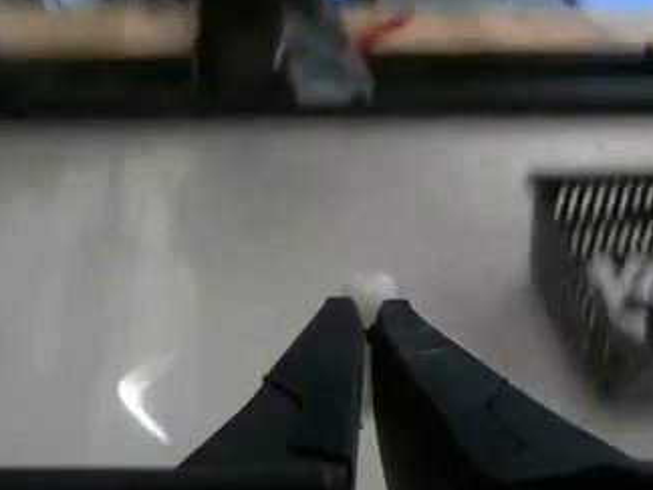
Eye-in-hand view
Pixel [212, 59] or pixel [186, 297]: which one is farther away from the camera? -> Pixel [212, 59] is deeper.
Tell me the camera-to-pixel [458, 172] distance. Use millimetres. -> It's roughly 397 millimetres from the lens.
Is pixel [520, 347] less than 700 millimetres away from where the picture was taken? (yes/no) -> Yes.
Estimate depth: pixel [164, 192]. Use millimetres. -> 358 millimetres or so.
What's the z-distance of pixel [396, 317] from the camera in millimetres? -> Around 98 millimetres.
